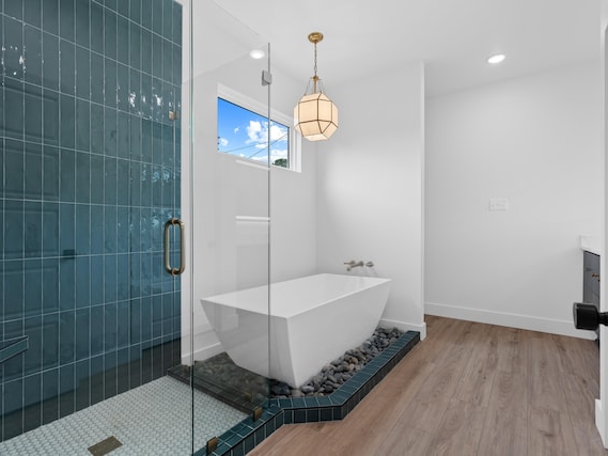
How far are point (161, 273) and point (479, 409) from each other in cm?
211

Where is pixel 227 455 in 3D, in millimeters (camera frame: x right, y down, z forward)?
(-356, 1050, 1584)

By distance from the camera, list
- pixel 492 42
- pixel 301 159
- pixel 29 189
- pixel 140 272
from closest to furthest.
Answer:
pixel 29 189, pixel 140 272, pixel 492 42, pixel 301 159

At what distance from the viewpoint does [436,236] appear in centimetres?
420

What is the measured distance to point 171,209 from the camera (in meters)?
2.25

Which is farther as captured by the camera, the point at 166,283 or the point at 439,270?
the point at 439,270

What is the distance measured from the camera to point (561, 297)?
138 inches

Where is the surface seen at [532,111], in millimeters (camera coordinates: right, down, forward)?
(2336, -1192, 3619)

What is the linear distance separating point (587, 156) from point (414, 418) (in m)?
3.06

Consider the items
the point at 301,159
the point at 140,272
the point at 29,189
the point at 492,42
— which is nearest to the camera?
the point at 29,189

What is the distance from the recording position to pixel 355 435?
5.99 feet

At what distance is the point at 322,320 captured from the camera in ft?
7.52

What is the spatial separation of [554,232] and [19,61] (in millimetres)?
4399

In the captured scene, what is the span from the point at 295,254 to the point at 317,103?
5.36 feet

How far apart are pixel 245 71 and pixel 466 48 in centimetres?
219

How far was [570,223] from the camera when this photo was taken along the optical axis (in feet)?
11.4

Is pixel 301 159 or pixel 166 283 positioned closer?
pixel 166 283

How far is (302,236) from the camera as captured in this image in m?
3.89

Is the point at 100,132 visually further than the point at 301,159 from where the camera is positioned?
No

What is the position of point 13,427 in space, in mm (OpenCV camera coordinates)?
(-1426, 980, 1649)

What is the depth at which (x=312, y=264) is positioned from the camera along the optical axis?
4048mm

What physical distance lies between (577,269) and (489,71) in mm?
2137

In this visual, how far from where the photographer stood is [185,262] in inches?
77.8
